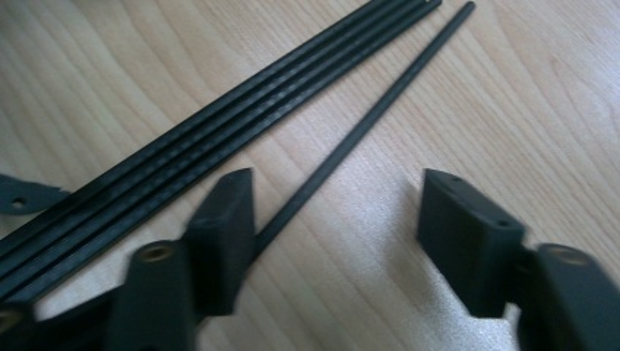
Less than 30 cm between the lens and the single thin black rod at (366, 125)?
Yep

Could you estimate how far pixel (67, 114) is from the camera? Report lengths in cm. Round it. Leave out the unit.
12

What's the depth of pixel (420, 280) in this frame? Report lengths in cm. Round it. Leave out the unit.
10

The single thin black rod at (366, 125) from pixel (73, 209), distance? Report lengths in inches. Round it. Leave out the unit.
4

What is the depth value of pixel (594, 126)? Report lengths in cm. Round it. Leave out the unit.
12

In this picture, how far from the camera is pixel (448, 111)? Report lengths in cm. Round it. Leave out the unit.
12

